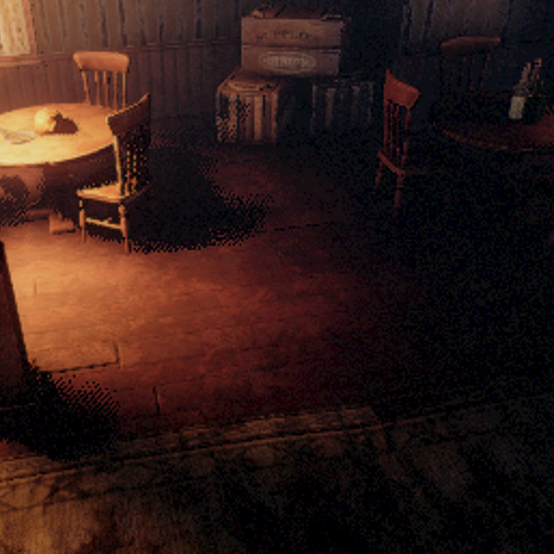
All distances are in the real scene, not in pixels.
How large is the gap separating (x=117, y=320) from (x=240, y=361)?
99 cm

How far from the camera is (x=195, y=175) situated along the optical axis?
6.98 m

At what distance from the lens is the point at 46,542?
326 centimetres

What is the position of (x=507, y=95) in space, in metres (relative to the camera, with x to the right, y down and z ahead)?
(2.00, -1.62, 6.57)

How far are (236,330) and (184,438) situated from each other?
1100 mm

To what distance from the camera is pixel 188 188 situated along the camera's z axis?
22.1 ft

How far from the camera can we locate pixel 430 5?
740 centimetres

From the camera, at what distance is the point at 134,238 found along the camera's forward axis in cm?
588

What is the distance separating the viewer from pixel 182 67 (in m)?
8.18

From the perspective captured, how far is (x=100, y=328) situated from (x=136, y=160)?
1.43 m

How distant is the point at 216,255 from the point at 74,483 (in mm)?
2536

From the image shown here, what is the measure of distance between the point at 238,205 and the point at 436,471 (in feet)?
11.0

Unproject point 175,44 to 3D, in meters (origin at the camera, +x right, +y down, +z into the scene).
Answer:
(-1.24, -2.73, 8.03)

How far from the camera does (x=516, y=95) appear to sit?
233 inches

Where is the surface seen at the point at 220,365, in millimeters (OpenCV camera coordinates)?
(-398, 580, 4506)

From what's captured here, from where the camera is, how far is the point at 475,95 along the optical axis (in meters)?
6.57

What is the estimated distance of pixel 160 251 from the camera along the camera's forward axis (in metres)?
5.71

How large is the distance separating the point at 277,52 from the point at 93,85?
2.21m
